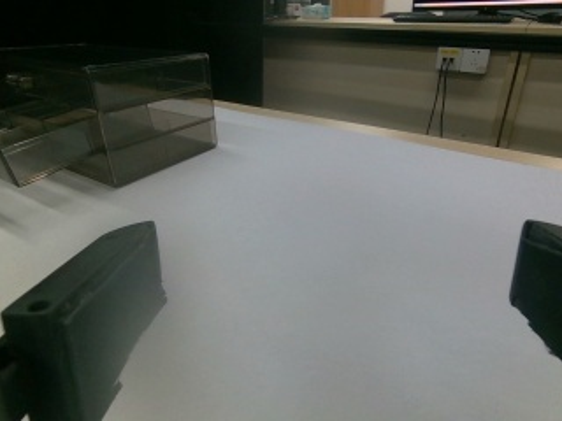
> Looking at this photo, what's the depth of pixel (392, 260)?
9.6in.
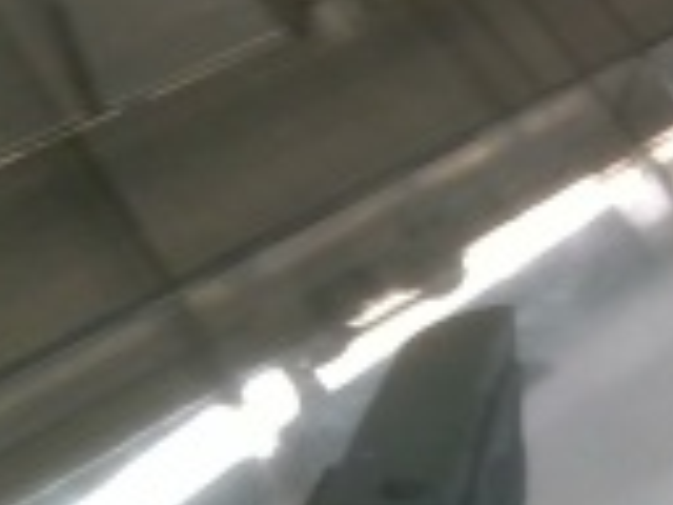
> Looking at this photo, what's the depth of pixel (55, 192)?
8.3in.
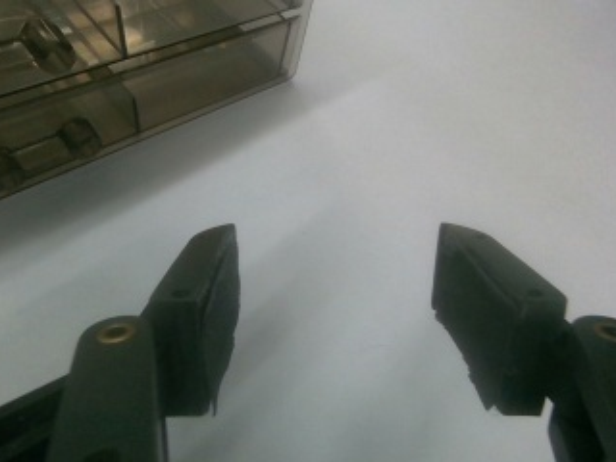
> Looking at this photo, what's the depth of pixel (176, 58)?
5.7in.
